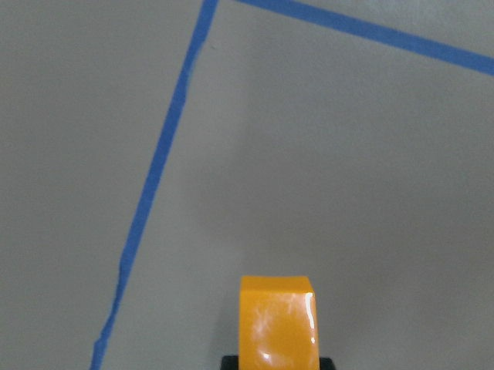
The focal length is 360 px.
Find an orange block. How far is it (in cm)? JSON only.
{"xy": [279, 320], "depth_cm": 14.4}
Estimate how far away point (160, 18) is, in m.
0.24
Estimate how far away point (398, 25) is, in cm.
22.1
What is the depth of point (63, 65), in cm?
24.8
